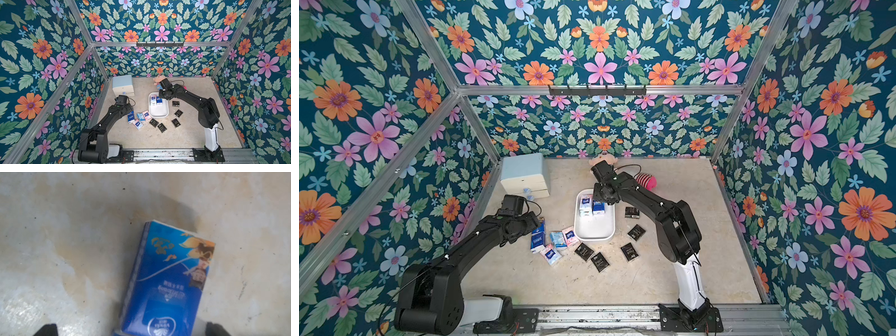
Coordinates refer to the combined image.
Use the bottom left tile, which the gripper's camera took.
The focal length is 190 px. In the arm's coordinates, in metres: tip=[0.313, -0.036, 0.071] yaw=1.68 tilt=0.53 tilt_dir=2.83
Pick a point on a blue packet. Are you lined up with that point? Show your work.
Blue packet: pixel (165, 284)
Where the gripper would land: (124, 306)
Offset right in the picture ≈ 0.028 m
Offset up in the picture ≈ 0.013 m
Picture right, in the arm's axes = (cos(yaw), sin(yaw)) = (cos(1.68), sin(1.68)) = (-0.109, 0.994)
Picture up, in the arm's axes = (-sin(yaw), cos(yaw)) = (-0.994, -0.109)
Move = offset right · picture right + offset up · picture up = 0.028 · (-0.109, 0.994) + 0.013 · (-0.994, -0.109) = (-0.016, 0.026) m
Target = tip + move = (0.313, -0.036) + (-0.016, 0.026) = (0.297, -0.010) m
Length of the move = √((-0.016)² + 0.026²) = 0.031 m
Lined up (within 0.02 m)? 0.031 ≥ 0.02, so no
